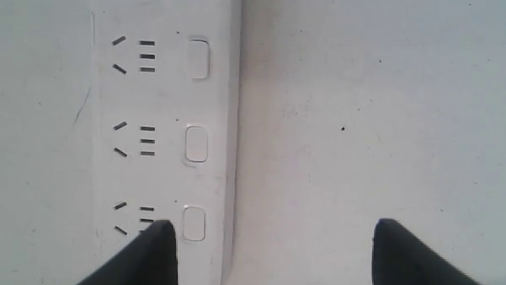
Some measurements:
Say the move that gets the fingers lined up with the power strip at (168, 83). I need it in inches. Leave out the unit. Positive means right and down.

(-2.0, -1.0)

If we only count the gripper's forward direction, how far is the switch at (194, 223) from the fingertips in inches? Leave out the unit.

3.4

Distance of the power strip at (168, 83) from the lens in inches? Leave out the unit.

8.3

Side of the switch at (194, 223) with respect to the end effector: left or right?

left

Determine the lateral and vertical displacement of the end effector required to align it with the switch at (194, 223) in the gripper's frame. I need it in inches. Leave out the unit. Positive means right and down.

(-1.6, 1.8)

